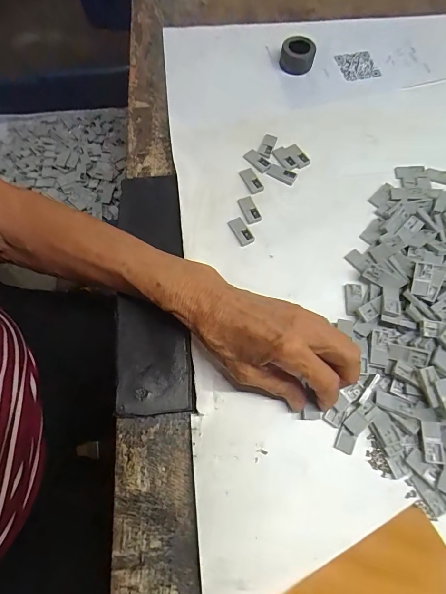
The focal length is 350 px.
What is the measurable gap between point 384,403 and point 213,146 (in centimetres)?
28.7

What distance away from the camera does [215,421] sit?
26.3 cm

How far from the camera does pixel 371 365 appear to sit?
27.3 centimetres

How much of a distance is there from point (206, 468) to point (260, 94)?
47.0 cm

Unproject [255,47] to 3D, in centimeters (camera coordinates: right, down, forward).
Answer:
(4.2, -32.7, 45.5)

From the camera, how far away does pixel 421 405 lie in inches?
10.26

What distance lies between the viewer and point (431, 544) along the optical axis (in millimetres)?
237

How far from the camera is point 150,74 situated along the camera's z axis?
41.7cm

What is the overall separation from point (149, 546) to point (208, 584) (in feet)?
0.149

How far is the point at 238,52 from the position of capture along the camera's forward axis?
46.8 cm

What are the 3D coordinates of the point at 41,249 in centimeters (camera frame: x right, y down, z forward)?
(-14.3, -3.8, 27.4)

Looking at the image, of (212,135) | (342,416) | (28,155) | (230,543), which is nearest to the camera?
(230,543)

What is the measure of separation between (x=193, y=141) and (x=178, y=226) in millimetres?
111

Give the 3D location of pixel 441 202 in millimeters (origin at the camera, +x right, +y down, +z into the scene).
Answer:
(203, -88, 323)

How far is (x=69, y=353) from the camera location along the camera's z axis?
14.57 inches

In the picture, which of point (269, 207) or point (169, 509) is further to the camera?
point (269, 207)

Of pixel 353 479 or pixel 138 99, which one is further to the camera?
pixel 138 99

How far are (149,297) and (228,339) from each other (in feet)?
0.219

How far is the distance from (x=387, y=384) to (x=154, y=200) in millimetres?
255

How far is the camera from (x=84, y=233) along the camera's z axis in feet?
0.900

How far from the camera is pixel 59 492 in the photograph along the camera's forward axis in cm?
34.6

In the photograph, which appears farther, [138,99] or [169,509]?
[138,99]

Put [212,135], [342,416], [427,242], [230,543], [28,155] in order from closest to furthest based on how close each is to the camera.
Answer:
[230,543] < [342,416] < [427,242] < [212,135] < [28,155]
